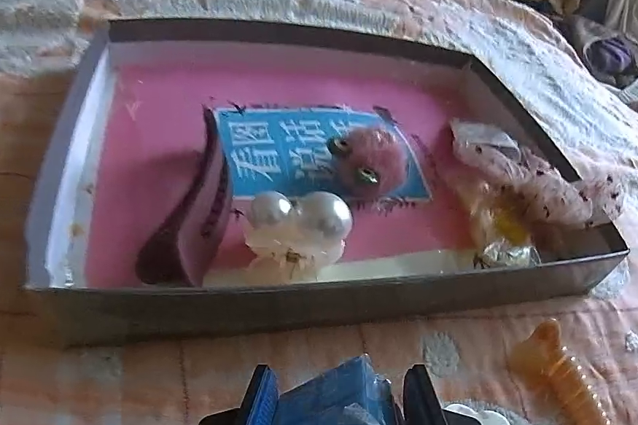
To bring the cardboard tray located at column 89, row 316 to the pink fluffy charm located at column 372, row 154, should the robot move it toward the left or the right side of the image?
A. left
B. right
B. right
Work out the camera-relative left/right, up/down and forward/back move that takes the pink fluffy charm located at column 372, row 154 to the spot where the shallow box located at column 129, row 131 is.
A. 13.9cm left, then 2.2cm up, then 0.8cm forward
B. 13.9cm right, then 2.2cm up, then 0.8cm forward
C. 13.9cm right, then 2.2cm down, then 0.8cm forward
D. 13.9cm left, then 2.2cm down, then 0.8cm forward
A. 13.9cm left, then 2.2cm up, then 0.8cm forward
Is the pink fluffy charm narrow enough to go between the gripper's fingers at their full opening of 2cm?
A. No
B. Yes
A. No
